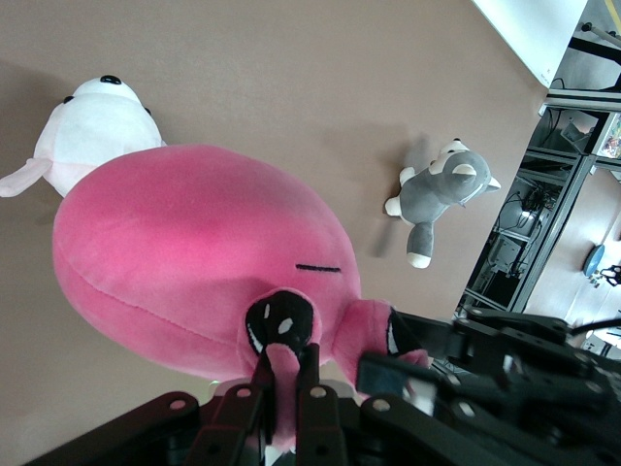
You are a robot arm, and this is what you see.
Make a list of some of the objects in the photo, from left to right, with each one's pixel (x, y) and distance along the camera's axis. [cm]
- white seal plush toy: [104, 120]; 30.4 cm
- gray husky plush toy: [459, 174]; 67.4 cm
- white board: [539, 32]; 87.0 cm

